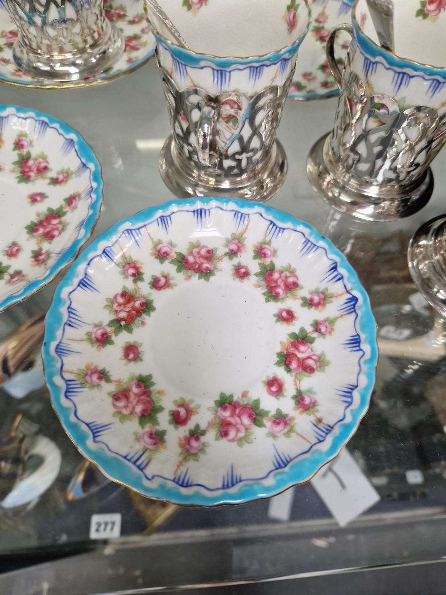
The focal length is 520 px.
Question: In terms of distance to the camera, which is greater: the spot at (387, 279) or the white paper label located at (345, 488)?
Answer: spot at (387, 279)

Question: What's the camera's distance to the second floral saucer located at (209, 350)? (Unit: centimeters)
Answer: 19.8

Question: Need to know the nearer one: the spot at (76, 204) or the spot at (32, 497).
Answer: spot at (32, 497)

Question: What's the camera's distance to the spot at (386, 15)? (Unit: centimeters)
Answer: 18.2

